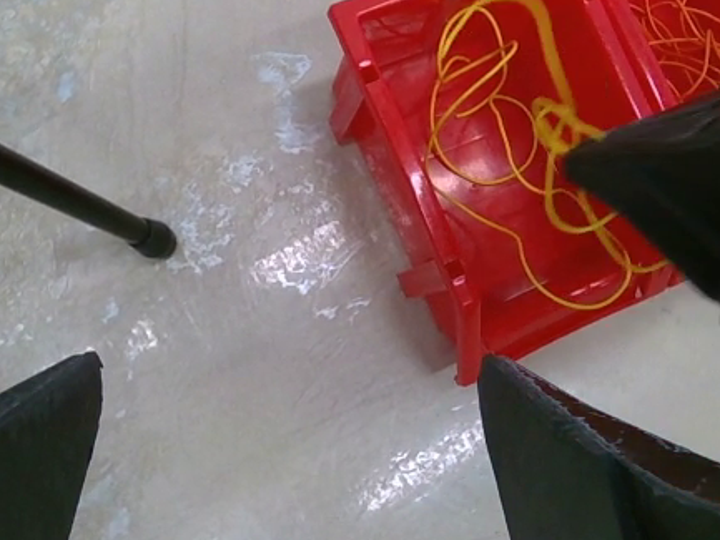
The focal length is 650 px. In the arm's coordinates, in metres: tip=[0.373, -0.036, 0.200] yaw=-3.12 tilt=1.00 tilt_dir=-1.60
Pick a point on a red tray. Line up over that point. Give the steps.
Red tray: pixel (373, 40)
Going straight down, the gripper lands at: (268, 367)
Offset right in the picture ≈ 0.044 m
Offset up in the picture ≈ 0.149 m
Picture right, in the arm's axes = (cos(yaw), sin(yaw)) = (cos(-3.12), sin(-3.12)) = (-1.000, -0.022)
Picture up, in the arm's axes = (-sin(yaw), cos(yaw)) = (0.022, -1.000)
Move = offset right * picture right + offset up * picture up = 0.044 * (-1.000, -0.022) + 0.149 * (0.022, -1.000) = (-0.041, -0.150) m
Target = tip + move = (0.373, -0.036) + (-0.041, -0.150) = (0.332, -0.186) m
Distance to move = sqrt((-0.041)^2 + (-0.150)^2) = 0.156 m
Already lined up (within 0.02 m)? 0.156 >= 0.02, so no
